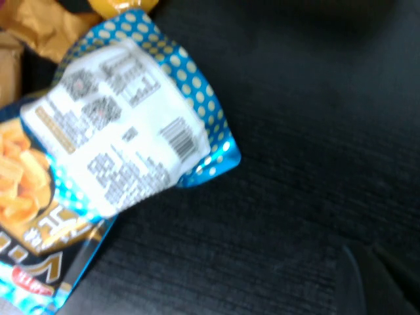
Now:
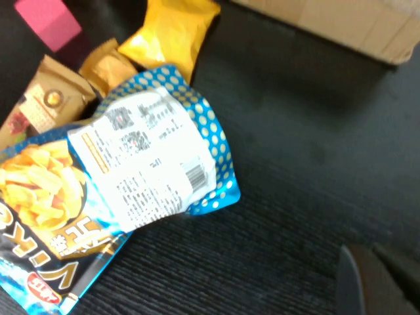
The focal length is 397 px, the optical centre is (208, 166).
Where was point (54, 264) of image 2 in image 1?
[33, 259]
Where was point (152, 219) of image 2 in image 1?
[135, 200]
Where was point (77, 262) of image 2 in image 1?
[60, 253]
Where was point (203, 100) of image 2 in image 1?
[180, 49]
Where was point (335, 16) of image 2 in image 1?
out of view
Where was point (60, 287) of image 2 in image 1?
[47, 280]
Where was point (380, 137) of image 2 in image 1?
[409, 65]
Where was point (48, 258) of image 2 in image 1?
[26, 254]
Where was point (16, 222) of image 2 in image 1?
out of view
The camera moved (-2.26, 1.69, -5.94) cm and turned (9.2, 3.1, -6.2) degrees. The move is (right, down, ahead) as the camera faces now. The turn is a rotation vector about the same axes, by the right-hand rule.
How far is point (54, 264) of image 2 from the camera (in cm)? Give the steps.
Match in image 1: (33, 259)
Lens distortion: small
With the camera's turn undone = (33, 259) rotated by (-9.2, -3.1, 6.2) degrees = (-16, 310)
Parallax in x = -16 - 54 = -70 px
Pixels from centre = -16 - 208 = -224 px
Depth = (focal length * move right - pixels from centre * move ahead) / parallax = (397 * (-2.26) - (-224) * (-5.94)) / (-70) = (-897.22 - 1330.56) / (-70) = -2227.78 / (-70) = 31.8 cm
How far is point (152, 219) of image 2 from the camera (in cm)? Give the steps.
Match in image 1: (135, 200)
Lens distortion: small
With the camera's turn undone = (135, 200) rotated by (-9.2, -3.1, 6.2) degrees = (103, 257)
Parallax in x = 103 - 152 = -49 px
Pixels from centre = 103 - 208 = -105 px
Depth = (focal length * move right - pixels from centre * move ahead) / parallax = (397 * (-2.26) - (-105) * (-5.94)) / (-49) = (-897.22 - 623.7) / (-49) = -1520.92 / (-49) = 31.0 cm
